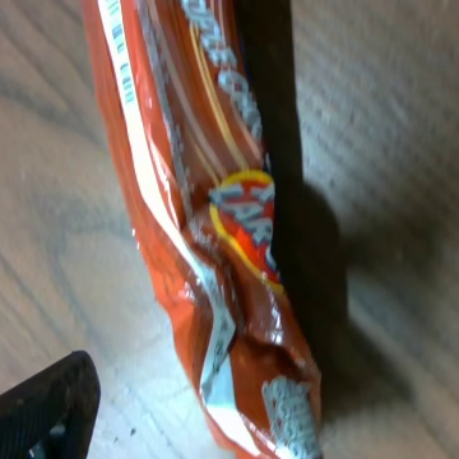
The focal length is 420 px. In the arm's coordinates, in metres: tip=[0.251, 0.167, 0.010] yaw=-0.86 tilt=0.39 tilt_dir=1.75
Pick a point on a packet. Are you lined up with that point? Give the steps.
Packet: at (175, 96)
Spot straight below the gripper: (300, 365)
Offset right in the picture: about -0.025 m
Offset up in the picture: about 0.063 m
Picture right, in the arm's axes = (cos(yaw), sin(yaw)) = (cos(-0.86), sin(-0.86)) = (0.652, -0.758)
Picture up, in the arm's axes = (-sin(yaw), cos(yaw)) = (0.758, 0.652)
Move = offset right * picture right + offset up * picture up = -0.025 * (0.652, -0.758) + 0.063 * (0.758, 0.652) = (0.031, 0.060) m
New position = tip + move = (0.251, 0.167) + (0.031, 0.060) = (0.282, 0.227) m
Distance to move = sqrt(0.031^2 + 0.060^2) = 0.068 m
Lined up (within 0.02 m)? 0.068 >= 0.02, so no
